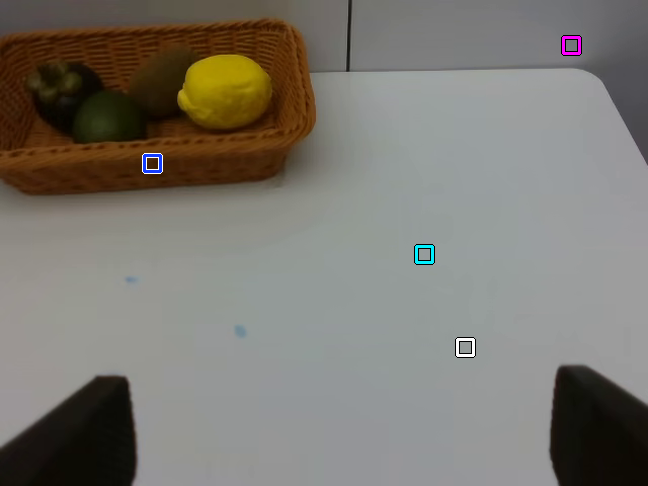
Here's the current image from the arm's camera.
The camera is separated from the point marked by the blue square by 50.3 centimeters.
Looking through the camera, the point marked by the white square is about 43.4 centimeters away.
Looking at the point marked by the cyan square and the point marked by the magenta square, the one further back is the point marked by the magenta square.
